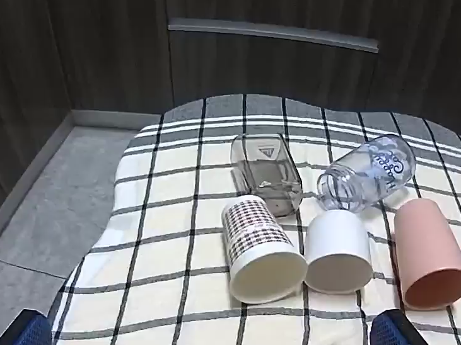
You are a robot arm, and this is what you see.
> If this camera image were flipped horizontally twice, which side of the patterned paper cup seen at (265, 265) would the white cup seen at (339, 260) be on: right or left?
right
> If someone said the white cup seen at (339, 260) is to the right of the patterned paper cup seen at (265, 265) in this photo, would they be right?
yes
